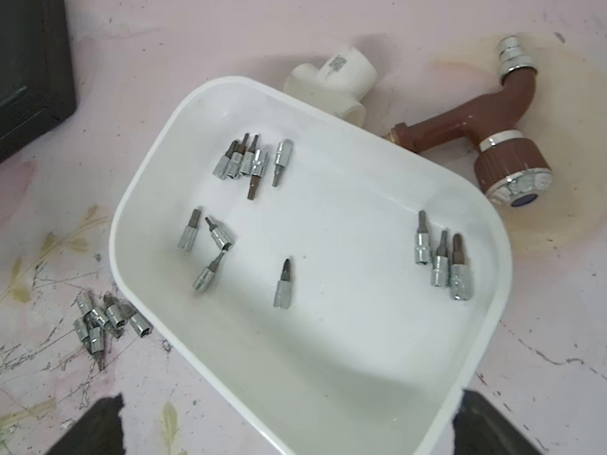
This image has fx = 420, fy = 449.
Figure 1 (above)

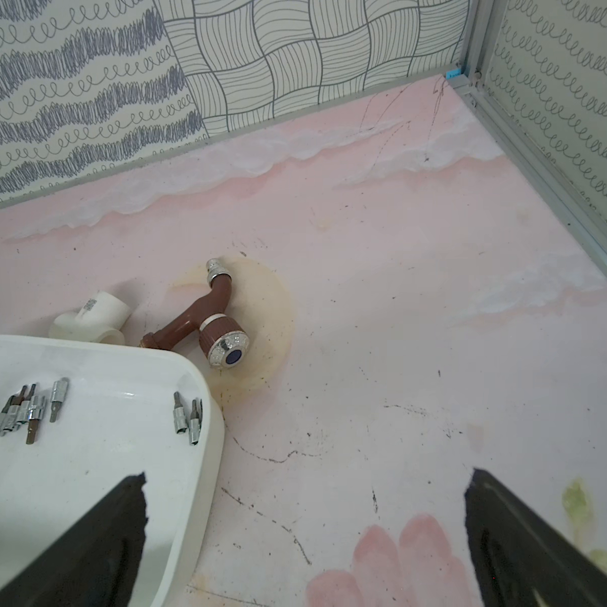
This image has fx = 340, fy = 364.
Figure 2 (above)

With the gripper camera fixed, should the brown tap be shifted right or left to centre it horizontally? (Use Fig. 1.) left
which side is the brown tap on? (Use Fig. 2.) left
